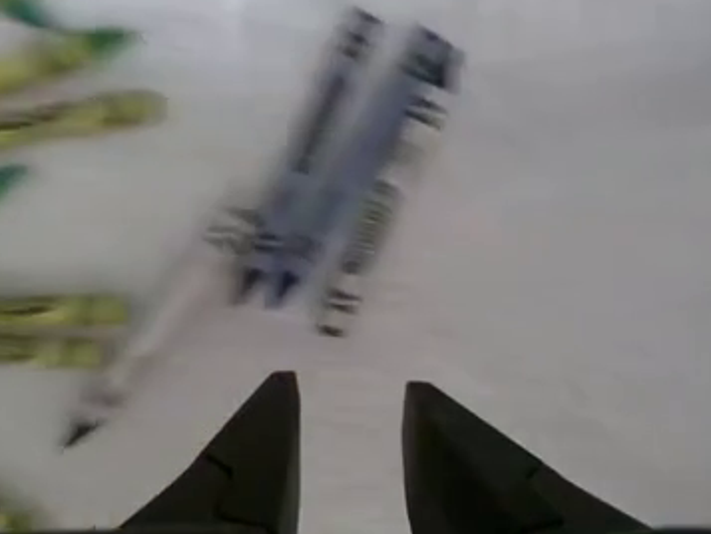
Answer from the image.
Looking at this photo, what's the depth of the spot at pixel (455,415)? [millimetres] 89 mm
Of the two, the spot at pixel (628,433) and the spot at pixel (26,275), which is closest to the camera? The spot at pixel (26,275)
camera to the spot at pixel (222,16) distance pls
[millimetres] 183 mm
